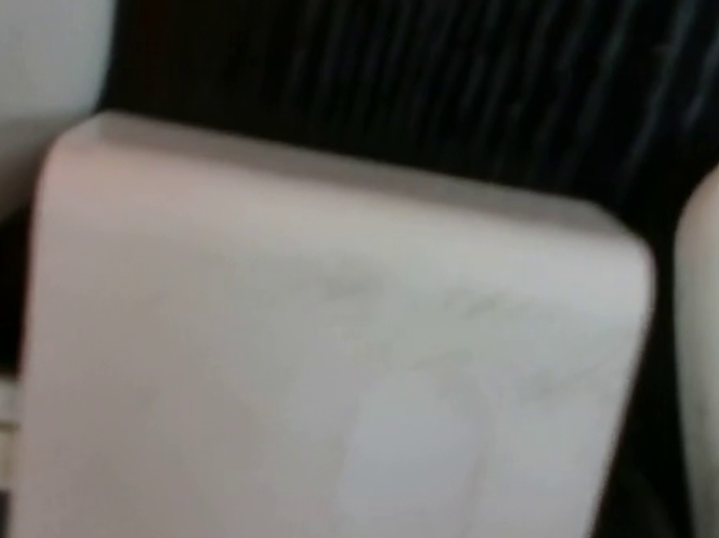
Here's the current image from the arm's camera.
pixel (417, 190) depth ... 9.5cm.
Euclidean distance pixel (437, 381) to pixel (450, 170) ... 2.7cm.
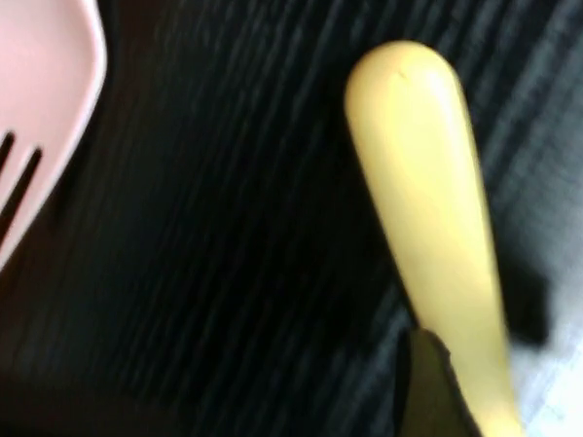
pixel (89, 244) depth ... 12.6cm.
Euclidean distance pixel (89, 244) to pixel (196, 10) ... 5.3cm.
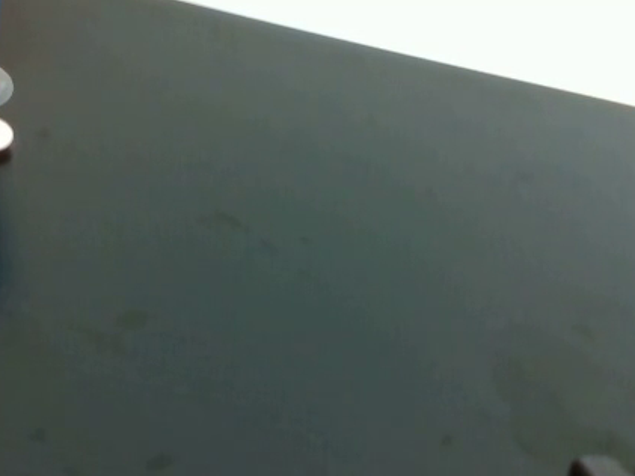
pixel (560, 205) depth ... 51.9cm.
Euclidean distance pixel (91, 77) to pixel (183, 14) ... 10.3cm.
